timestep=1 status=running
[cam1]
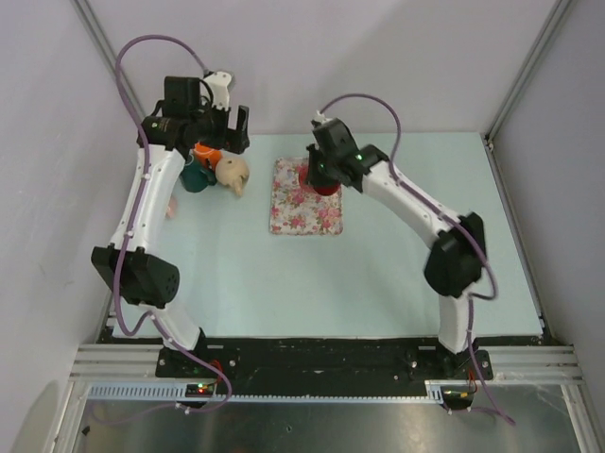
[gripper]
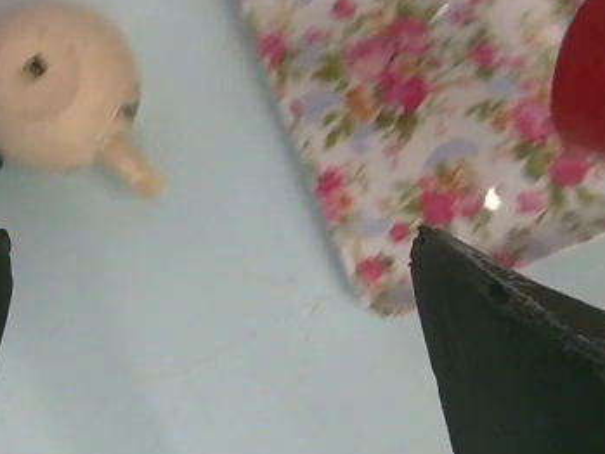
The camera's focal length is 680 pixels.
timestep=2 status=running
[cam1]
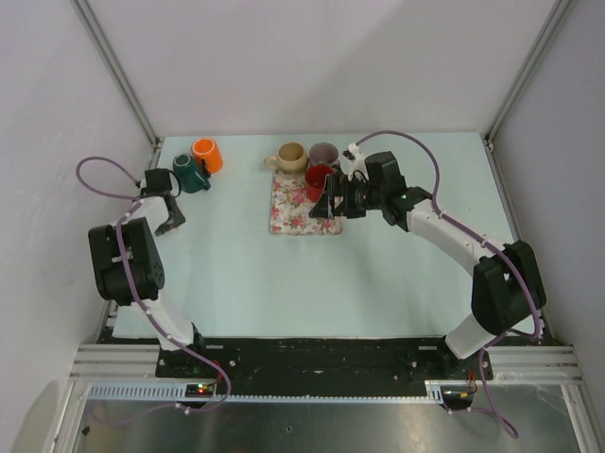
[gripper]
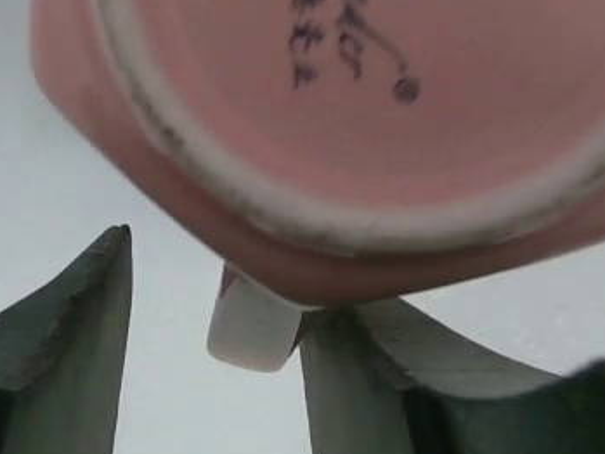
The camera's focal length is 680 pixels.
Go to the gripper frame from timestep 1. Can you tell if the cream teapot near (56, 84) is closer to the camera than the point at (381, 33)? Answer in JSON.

{"estimate": true}

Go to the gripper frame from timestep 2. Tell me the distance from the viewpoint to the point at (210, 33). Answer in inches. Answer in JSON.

{"estimate_in": 2.1}

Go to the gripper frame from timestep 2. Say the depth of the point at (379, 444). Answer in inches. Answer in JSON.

{"estimate_in": 3.1}

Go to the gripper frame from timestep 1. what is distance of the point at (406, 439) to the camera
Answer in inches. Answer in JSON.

{"estimate_in": 18.3}

